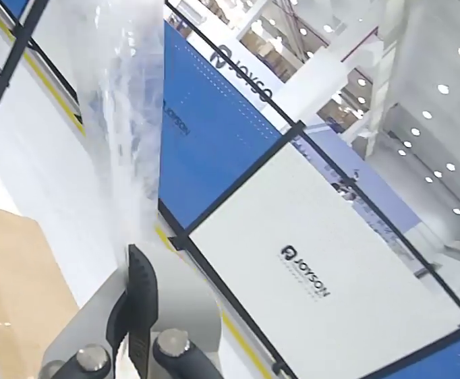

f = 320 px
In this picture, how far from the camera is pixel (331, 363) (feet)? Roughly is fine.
7
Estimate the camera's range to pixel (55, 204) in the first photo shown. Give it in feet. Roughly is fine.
5
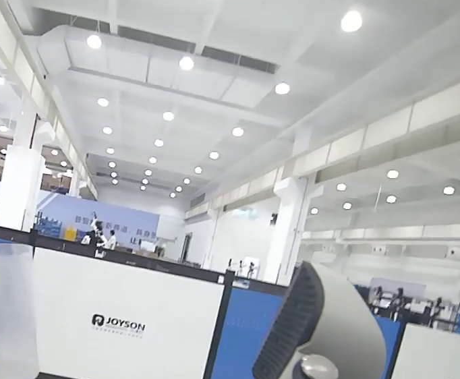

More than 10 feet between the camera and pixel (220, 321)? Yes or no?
no
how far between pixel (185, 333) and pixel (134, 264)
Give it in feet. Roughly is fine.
2
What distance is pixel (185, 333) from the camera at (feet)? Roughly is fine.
7
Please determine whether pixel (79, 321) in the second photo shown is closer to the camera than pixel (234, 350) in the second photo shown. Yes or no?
yes
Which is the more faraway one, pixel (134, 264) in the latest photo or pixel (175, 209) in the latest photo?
pixel (175, 209) in the latest photo
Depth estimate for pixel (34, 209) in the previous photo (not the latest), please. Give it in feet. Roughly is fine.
5
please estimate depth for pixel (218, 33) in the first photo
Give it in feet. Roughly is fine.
18
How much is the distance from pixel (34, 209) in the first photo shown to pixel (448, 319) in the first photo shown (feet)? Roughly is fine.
8
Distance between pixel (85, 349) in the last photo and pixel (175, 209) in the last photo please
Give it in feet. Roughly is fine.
22
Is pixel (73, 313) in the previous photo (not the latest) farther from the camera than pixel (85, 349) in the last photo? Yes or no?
no
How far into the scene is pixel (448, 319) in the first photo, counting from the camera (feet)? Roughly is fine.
7
